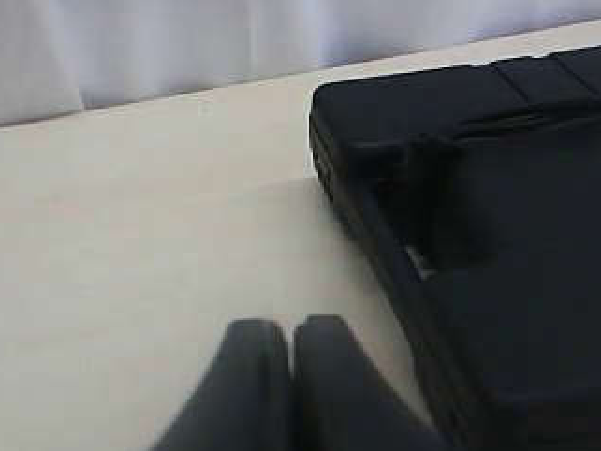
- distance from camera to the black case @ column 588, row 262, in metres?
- Around 0.397 m.
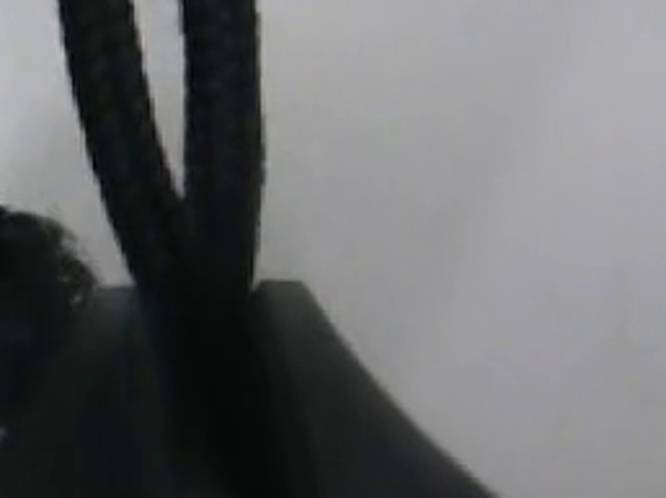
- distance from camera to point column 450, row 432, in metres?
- Around 0.255 m.
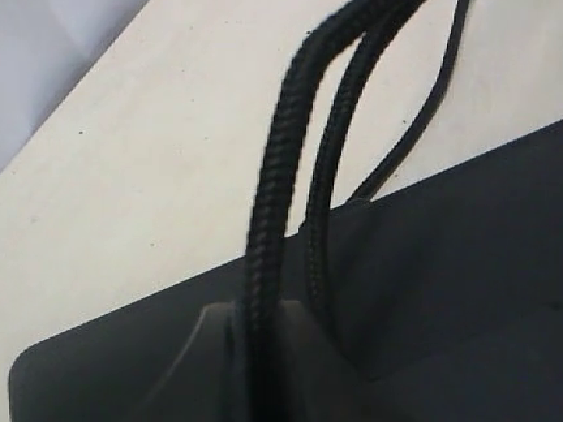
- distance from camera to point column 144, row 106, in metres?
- Around 0.389 m.
